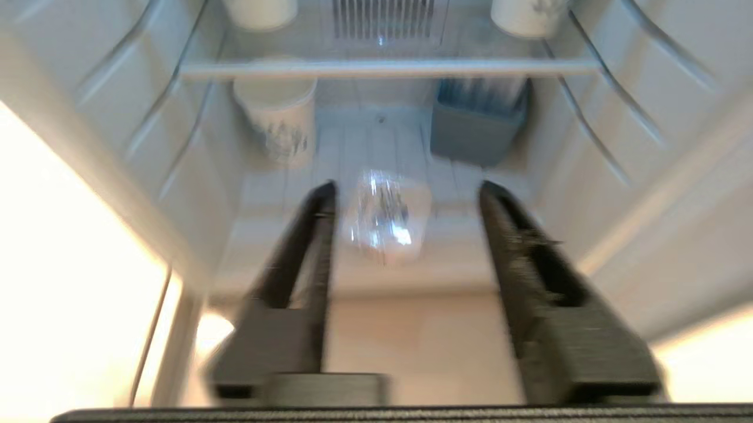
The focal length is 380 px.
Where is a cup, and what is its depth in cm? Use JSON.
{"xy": [385, 215], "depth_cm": 30.4}
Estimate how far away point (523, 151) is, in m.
0.382
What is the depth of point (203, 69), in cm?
26.0
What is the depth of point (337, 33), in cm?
35.8
